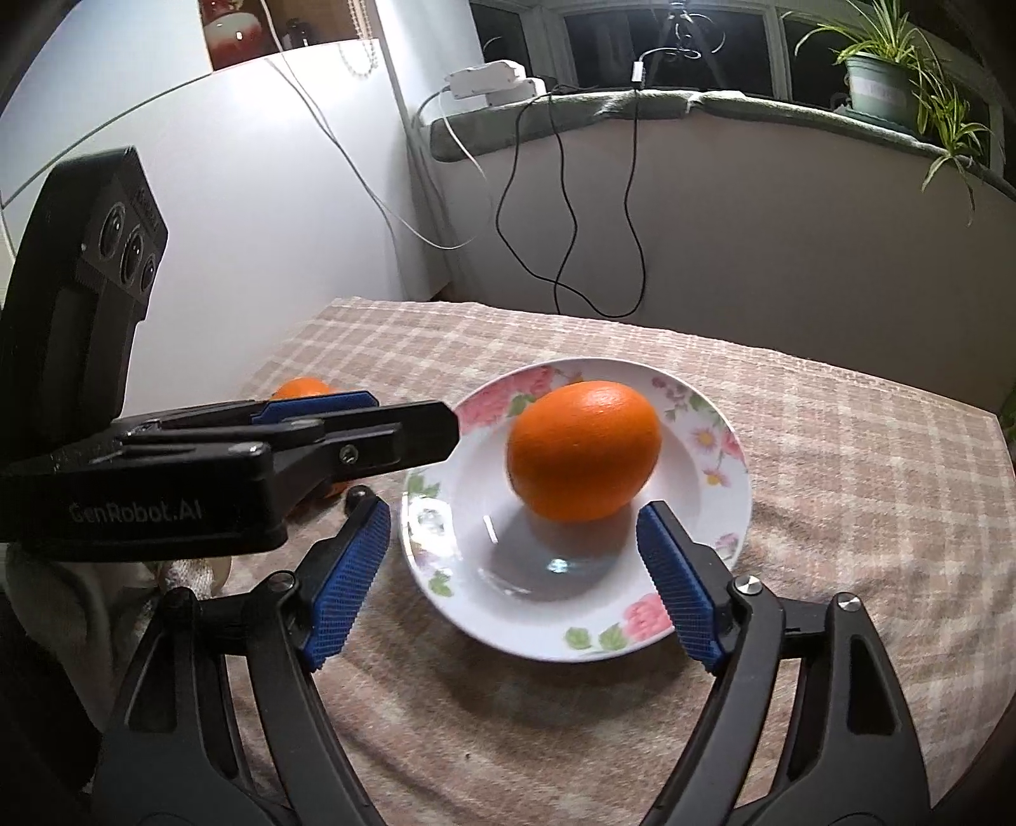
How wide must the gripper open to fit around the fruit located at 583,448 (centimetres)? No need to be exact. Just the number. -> 7
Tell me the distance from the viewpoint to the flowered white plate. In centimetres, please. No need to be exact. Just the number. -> 17
